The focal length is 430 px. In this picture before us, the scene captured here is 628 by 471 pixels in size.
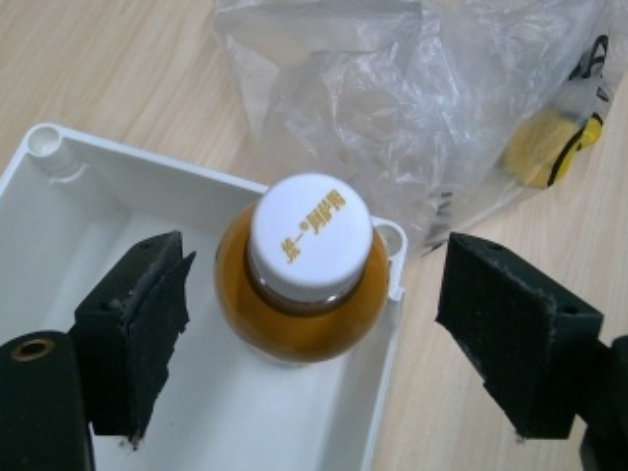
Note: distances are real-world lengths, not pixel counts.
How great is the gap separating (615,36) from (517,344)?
0.34 metres

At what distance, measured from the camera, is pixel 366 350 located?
0.818 feet

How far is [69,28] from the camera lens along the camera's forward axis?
31.7 centimetres

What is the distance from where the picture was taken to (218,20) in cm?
28.9

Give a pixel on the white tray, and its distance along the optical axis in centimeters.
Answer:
(110, 171), 22.4 centimeters

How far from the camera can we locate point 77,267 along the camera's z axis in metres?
0.26

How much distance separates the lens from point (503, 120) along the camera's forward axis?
255 millimetres

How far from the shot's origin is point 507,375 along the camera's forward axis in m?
0.08

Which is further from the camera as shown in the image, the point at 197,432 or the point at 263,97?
the point at 263,97

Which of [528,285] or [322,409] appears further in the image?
[322,409]

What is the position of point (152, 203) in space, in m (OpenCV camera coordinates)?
(-0.098, -0.020, 0.251)

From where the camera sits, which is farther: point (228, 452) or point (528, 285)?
point (228, 452)

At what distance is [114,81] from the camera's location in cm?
30.5

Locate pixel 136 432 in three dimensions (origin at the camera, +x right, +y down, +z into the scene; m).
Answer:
(-0.030, 0.034, 0.070)

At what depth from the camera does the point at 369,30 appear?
8.38 inches

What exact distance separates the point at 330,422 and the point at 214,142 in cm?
19.7

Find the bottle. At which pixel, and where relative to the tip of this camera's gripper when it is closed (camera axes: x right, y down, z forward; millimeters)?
[305, 269], offset (-2, 1, -13)

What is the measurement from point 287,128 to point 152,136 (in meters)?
0.12

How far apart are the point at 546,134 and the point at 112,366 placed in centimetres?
28.4
